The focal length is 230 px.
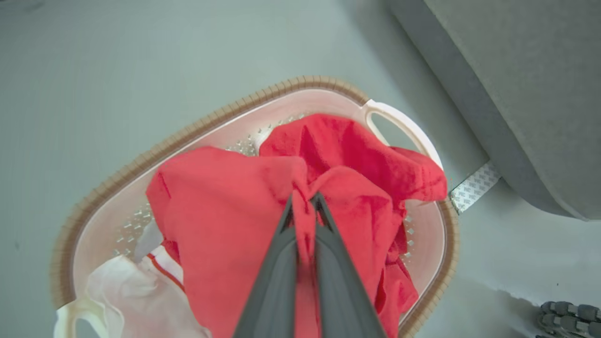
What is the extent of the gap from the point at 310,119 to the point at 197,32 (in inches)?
10.75

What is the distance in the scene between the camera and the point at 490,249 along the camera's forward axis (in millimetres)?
369

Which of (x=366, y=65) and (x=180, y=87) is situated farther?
(x=366, y=65)

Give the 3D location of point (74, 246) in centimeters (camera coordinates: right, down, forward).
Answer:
(-15.5, 5.8, 15.2)

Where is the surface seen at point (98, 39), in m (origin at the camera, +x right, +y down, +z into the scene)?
(-0.288, -0.178, 0.316)

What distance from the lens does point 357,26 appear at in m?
0.420

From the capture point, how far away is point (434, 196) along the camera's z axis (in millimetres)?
170

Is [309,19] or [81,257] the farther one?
[309,19]

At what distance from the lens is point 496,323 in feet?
1.119

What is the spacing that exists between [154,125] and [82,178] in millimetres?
104

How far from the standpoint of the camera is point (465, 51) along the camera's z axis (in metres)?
0.301

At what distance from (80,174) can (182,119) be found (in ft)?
0.445

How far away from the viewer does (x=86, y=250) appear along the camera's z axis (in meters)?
0.160

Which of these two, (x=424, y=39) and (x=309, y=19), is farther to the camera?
(x=309, y=19)

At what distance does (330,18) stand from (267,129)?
311 millimetres

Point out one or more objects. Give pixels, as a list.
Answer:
- basket [188,135]

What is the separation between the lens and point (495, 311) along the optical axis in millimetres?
345

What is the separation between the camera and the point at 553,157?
0.884 feet
